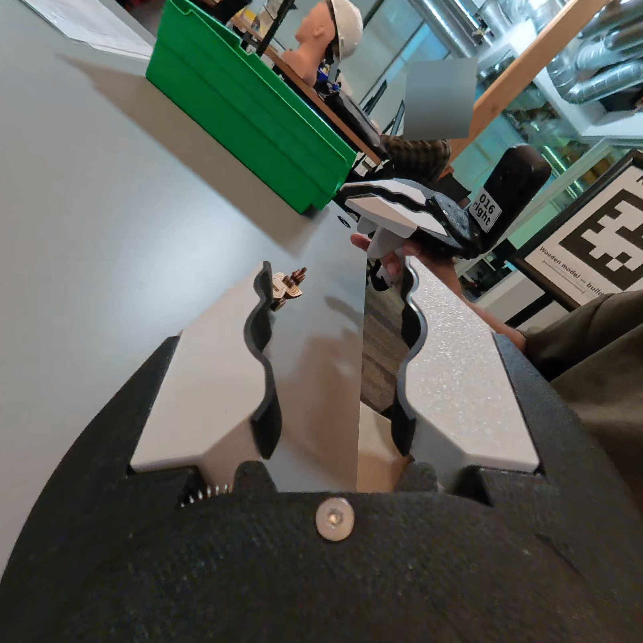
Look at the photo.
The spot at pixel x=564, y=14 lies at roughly 1962 mm from the camera.
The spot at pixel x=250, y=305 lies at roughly 106 mm from the camera.
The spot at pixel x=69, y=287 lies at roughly 169 mm from the camera.
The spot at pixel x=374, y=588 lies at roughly 46 mm from the camera.
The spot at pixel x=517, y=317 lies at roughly 715 mm from the camera.
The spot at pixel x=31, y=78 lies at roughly 254 mm from the camera.
